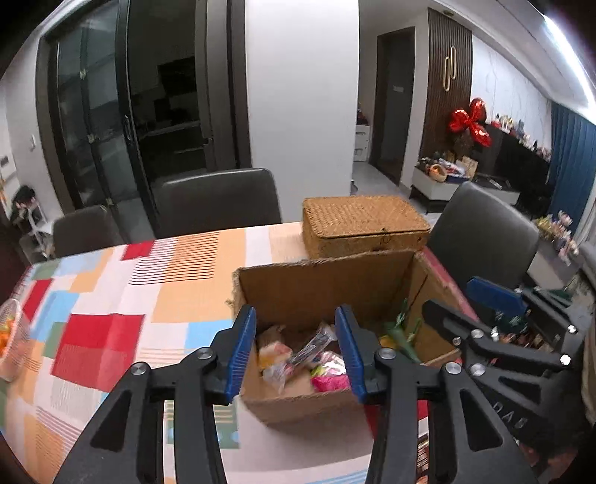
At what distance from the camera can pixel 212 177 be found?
2.010 ft

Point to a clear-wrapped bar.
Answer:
(311, 344)

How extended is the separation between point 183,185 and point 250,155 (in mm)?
660

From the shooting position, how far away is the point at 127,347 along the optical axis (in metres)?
0.303

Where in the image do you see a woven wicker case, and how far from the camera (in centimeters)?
(363,225), 41.6 centimeters

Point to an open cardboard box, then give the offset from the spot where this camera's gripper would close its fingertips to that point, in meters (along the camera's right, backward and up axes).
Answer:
[320,283], offset (0.031, -0.144, -0.002)

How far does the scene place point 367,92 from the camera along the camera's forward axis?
2724mm

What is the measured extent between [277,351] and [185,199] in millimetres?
528

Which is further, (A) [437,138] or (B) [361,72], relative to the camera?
(B) [361,72]

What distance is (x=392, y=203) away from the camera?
1.608 feet

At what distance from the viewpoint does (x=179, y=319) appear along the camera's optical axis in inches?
14.18

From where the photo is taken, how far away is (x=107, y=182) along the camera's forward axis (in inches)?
45.29

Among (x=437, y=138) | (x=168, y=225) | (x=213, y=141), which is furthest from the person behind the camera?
(x=437, y=138)

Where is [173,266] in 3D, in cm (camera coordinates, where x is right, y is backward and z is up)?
(-27.4, -46.2, -3.0)

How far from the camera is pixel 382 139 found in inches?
117.48

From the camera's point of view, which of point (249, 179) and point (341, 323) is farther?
point (249, 179)

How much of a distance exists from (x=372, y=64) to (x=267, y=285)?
365.2 centimetres

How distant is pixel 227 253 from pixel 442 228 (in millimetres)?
702

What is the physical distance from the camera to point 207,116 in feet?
3.859

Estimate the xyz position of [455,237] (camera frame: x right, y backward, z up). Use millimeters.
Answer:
(542, -635, 54)
